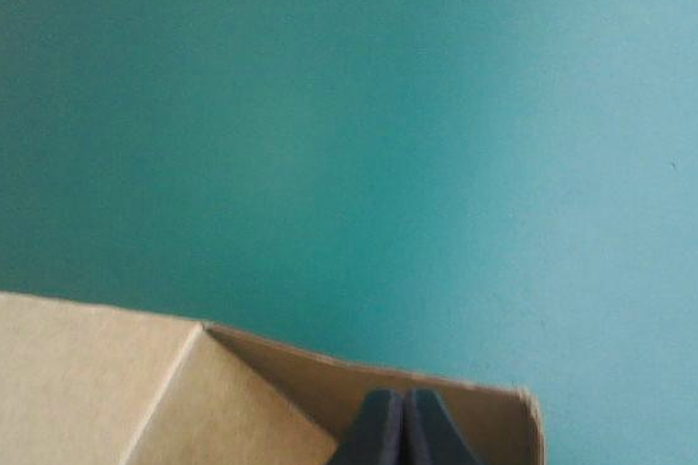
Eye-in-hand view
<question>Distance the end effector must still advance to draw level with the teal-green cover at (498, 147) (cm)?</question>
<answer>Approx. 29.9 cm.</answer>
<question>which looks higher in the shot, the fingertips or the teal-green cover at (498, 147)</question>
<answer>In the shot, the teal-green cover at (498, 147) appears higher than the fingertips.</answer>
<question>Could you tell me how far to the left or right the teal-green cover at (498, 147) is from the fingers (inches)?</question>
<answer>Estimate: 2.5 in right.</answer>
